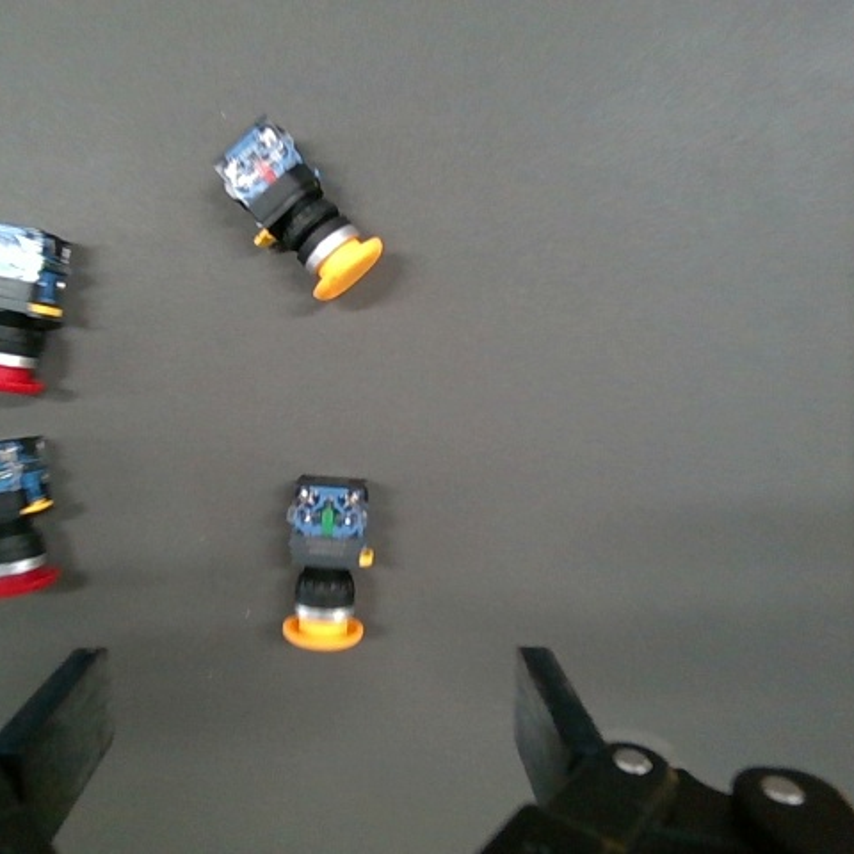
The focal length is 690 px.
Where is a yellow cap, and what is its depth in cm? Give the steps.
Pixel: (353, 257)
Edge pixels: (315, 296), (374, 237)
Size in the image = sqrt((374 - 315)**2 + (296 - 237)**2) = 83 px
Actual size ~ 3.7 cm
Depth = focal length * actual size / size in the image = 690 * 3.7 / 83 = 30.8 cm
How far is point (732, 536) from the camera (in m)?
0.341
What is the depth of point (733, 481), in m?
0.338
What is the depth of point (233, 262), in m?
0.339
